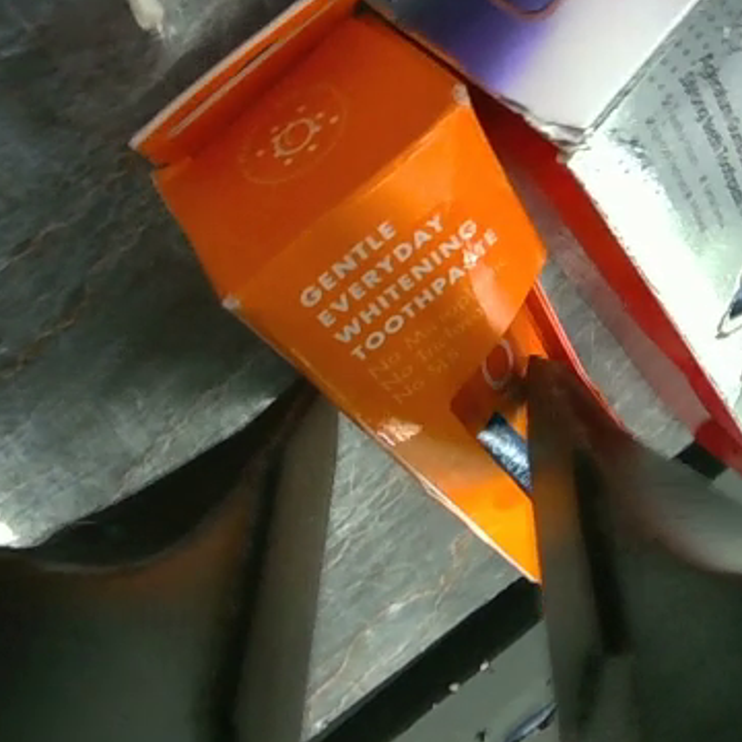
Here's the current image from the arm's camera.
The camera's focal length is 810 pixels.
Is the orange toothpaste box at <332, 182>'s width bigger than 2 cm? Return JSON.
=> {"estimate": true}
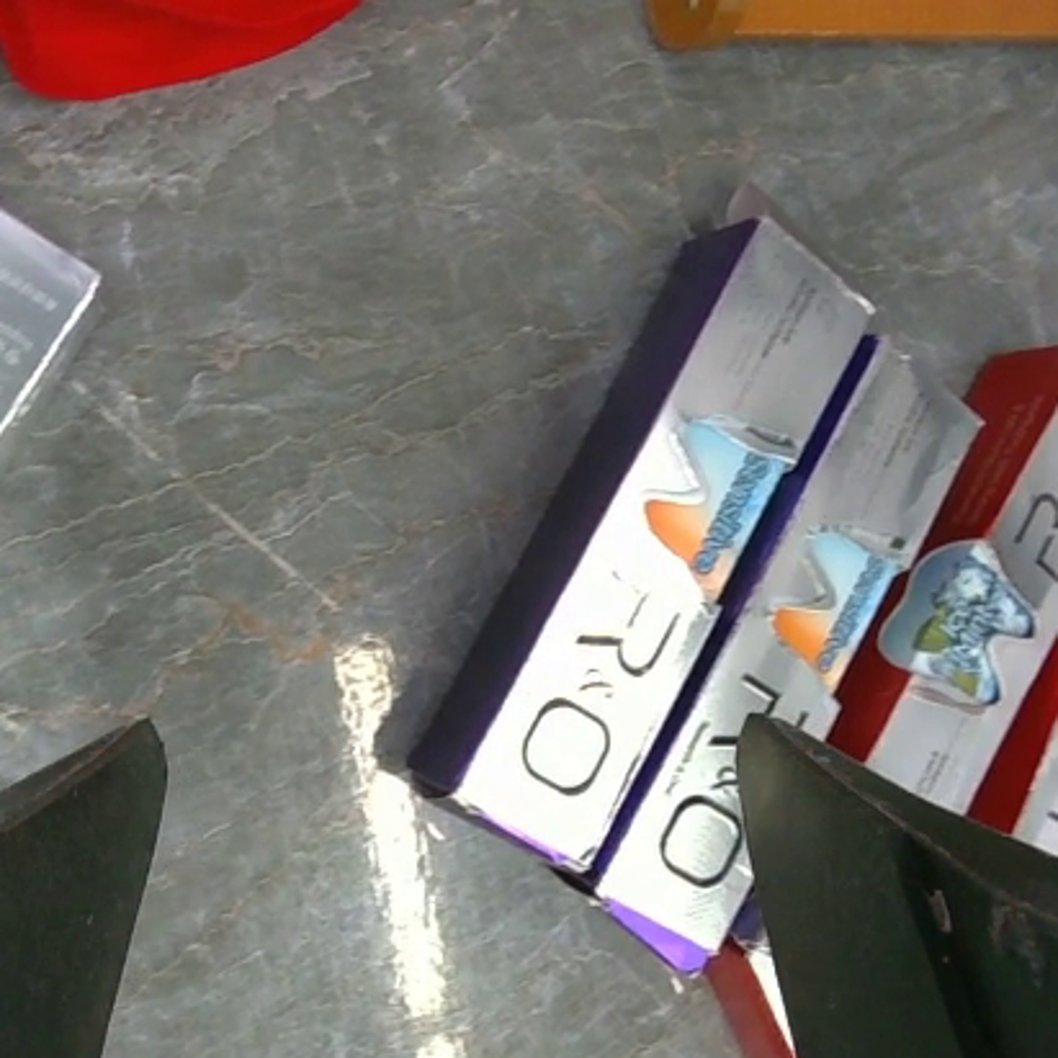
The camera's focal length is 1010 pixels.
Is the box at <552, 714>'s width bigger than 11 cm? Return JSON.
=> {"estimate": false}
